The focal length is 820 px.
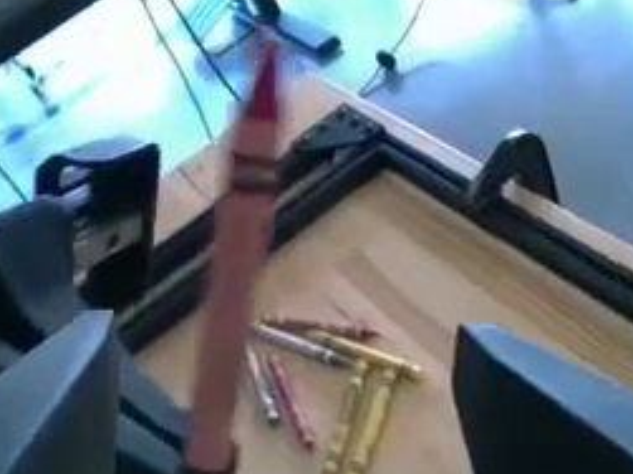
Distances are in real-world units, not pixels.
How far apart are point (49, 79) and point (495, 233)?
9.119ft

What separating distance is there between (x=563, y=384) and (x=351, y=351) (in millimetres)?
469

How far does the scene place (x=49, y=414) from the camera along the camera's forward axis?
73 millimetres

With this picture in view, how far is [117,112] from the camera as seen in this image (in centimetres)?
268.9

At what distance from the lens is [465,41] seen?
2.309m

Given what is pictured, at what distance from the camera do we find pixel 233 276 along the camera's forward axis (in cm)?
13.3

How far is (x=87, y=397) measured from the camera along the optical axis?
83 millimetres

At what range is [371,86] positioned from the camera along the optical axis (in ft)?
7.578

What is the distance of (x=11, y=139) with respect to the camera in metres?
2.810

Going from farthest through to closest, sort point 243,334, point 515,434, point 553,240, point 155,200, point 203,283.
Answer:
1. point 203,283
2. point 553,240
3. point 155,200
4. point 243,334
5. point 515,434

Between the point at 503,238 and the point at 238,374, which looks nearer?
the point at 238,374

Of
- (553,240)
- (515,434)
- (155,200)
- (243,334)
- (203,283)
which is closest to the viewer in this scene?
(515,434)

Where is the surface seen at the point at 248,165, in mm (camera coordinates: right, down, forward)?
(-11, -12, 130)

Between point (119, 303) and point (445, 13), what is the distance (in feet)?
7.583

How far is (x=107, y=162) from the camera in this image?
22.4cm

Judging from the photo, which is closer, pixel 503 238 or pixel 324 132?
pixel 503 238

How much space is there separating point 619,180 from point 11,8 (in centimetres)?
129.4

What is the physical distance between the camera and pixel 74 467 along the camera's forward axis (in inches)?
3.19

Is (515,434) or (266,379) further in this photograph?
(266,379)

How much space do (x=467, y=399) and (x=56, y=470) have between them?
0.172 ft

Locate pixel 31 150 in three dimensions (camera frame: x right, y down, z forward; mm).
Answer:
(-981, -299, 2716)

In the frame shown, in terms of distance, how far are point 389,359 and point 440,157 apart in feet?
0.600

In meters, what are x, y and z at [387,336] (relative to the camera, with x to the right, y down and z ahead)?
(0.045, 0.066, 0.561)
